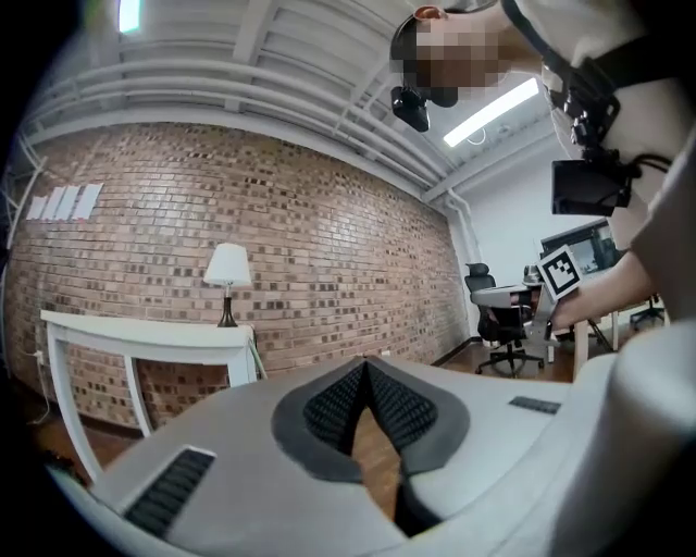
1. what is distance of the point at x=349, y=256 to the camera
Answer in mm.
The point at x=349, y=256 sits about 1343 millimetres away.
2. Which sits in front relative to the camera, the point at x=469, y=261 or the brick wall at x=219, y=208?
The brick wall at x=219, y=208 is in front.
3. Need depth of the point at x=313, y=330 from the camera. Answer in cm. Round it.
105 centimetres, roughly.
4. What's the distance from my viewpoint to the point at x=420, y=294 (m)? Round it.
Depth: 1.75 metres.
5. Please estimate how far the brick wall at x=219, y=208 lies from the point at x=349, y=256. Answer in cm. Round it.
~102 centimetres
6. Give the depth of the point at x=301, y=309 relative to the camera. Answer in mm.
Roughly 1041 millimetres from the viewpoint.
